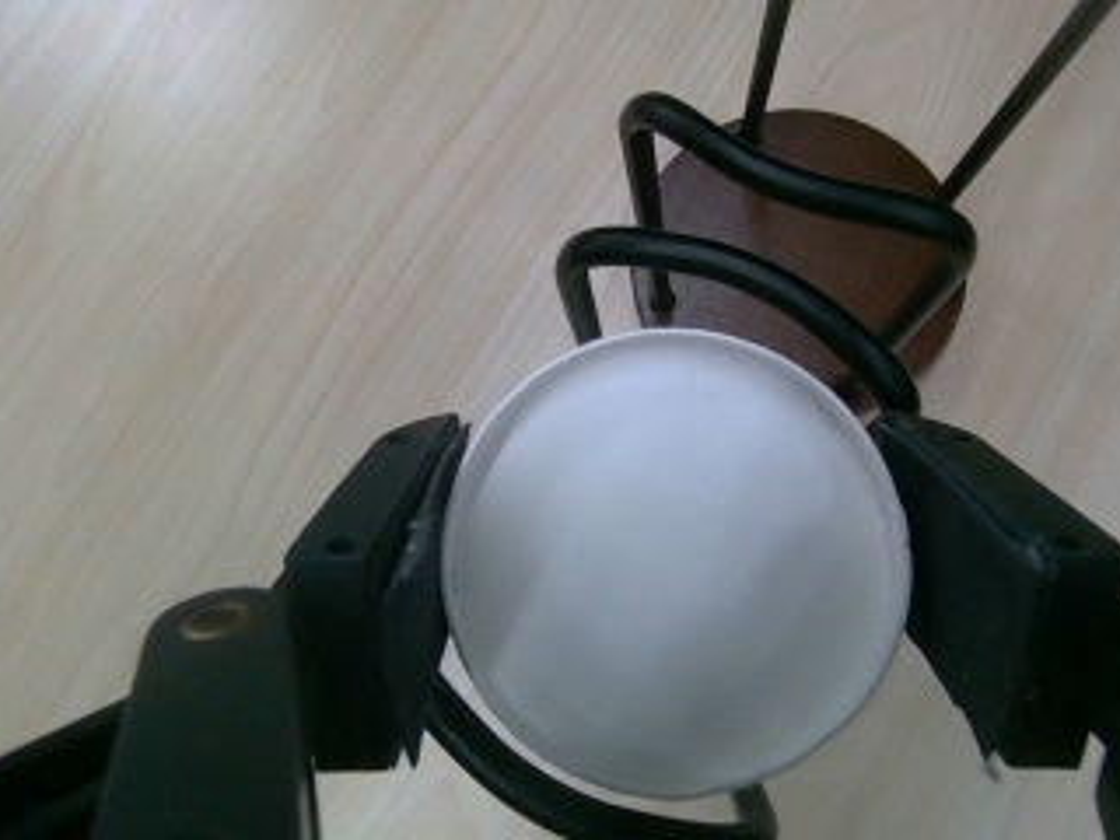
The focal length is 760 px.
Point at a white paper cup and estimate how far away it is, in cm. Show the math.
Pixel: (677, 568)
Endpoints: (677, 330), (677, 796)
Size in pixels = 796 - 330 = 466 px
Actual size ~ 5.1 cm
Distance from the camera = focal length * actual size / size in pixels = 760 * 5.1 / 466 = 8.3 cm
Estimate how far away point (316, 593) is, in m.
0.068
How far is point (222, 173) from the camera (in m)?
0.280
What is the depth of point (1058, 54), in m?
0.169
